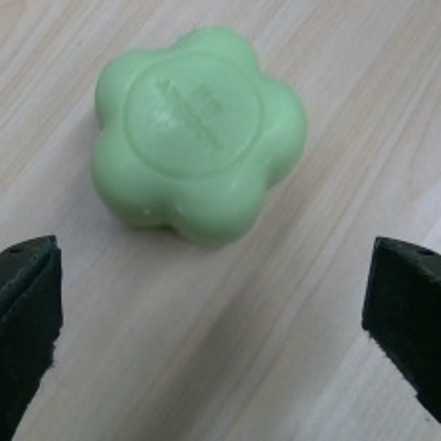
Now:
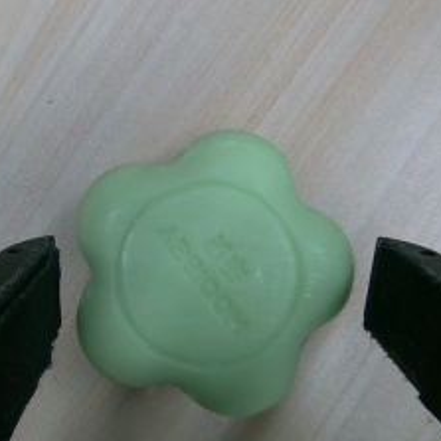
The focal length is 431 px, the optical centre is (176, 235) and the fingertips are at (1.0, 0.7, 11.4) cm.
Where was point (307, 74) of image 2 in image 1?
[277, 23]
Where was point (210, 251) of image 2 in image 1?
[195, 97]
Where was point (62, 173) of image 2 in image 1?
[85, 92]
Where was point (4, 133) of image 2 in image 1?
[42, 65]
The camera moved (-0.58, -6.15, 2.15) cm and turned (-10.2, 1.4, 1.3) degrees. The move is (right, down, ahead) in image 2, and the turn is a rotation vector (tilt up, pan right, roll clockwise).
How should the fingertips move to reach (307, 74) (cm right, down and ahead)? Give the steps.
In image 1: (277, 23)
Lens distortion: small
Without the rotation = (277, 23) rotated by (10.2, -1.4, -1.3) degrees = (271, -84)
Disparity in y = -84 − 74 = -158 px
Pixels from centre = -84 − 235 = -319 px
Depth = (focal length × move down − pixels from centre × move ahead) ÷ disparity = (431 × (-6.15) − (-319) × 2.15) ÷ (-158) = (-2650.65 − (-685.85)) ÷ (-158) = -1964.8 ÷ (-158) = 12.4 cm
Right of the camera = (x − centre x) × depth ÷ focal length = (307 − 176) × 12.4 ÷ 431 = 3.8 cm
Down from the camera = (y − centre y) × depth ÷ focal length = (74 − 235) × 12.4 ÷ 431 = -4.6 cm
From the fingertips = (right, down, depth) − fingertips = (3.8, -4.6, 12.4) − (1.0, 0.7, 11.4) = (2.8, -5.3, 1.0) cm
Between the fingers? no
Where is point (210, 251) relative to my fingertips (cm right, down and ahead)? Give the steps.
In image 1: (195, 97)
Lens distortion: small
Without the rotation = (195, 97) rotated by (10.2, -1.4, -1.3) degrees = (181, 6)
Disparity in y = 6 − 251 = -245 px
Pixels from centre = 6 − 235 = -229 px
Depth = (focal length × move down − pixels from centre × move ahead) ÷ disparity = (431 × (-6.15) − (-229) × 2.15) ÷ (-245) = (-2650.65 − (-492.35)) ÷ (-245) = -2158.3 ÷ (-245) = 8.8 cm
Right of the camera = (x − centre x) × depth ÷ focal length = (210 − 176) × 8.8 ÷ 431 = 0.7 cm
Down from the camera = (y − centre y) × depth ÷ focal length = (251 − 235) × 8.8 ÷ 431 = 0.3 cm
From the fingertips = (right, down, depth) − fingertips = (0.7, 0.3, 8.8) − (1.0, 0.7, 11.4) = (-0.3, -0.4, -2.6) cm
Between the fingers? maybe
